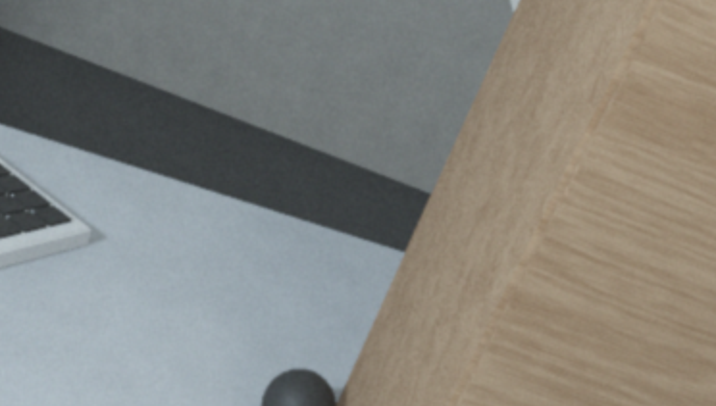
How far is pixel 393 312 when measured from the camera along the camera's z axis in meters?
0.55

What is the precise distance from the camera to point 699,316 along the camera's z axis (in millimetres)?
343

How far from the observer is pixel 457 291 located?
0.42m

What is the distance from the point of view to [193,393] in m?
0.59

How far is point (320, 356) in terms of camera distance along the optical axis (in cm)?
67.1

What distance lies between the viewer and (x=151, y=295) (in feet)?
2.17
